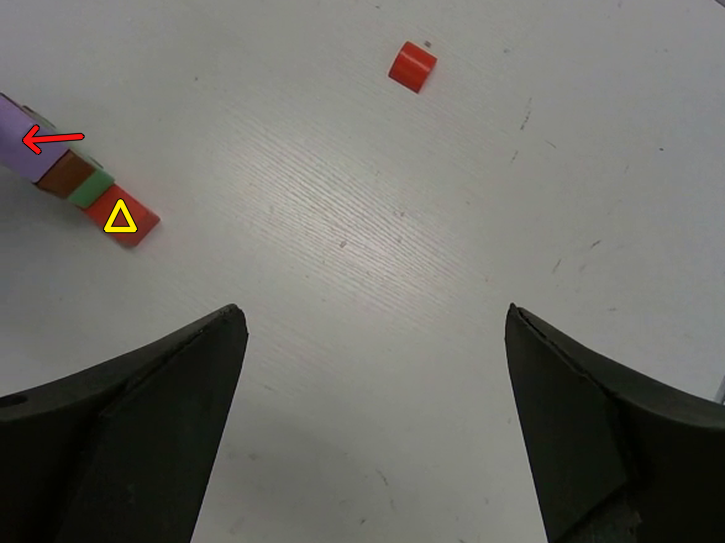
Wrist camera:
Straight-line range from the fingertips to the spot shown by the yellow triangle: 0.287 m.
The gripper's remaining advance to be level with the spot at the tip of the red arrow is 0.144 m.
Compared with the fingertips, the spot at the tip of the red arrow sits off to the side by 0.206 m left.
